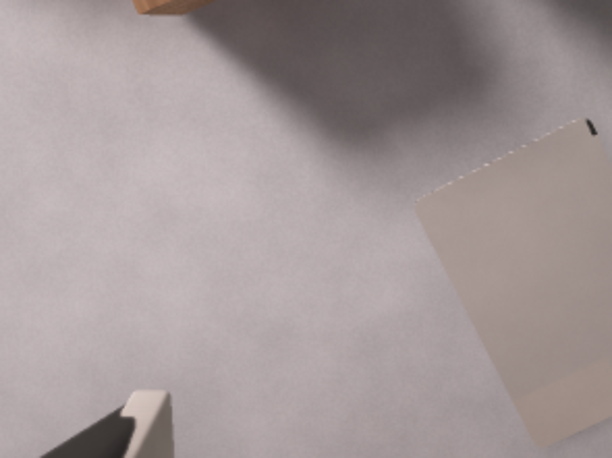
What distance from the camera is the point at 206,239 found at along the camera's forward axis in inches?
8.82

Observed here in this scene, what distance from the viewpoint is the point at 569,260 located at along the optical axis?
219 mm

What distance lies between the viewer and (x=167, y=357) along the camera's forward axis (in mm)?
234

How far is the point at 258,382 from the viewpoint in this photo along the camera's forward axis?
234 millimetres

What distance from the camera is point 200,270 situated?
22.6 centimetres

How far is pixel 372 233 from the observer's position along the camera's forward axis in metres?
0.221

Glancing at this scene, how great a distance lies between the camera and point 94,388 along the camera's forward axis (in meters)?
0.237

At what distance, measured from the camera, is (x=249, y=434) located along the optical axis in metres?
0.239

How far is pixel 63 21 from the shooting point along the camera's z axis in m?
0.211
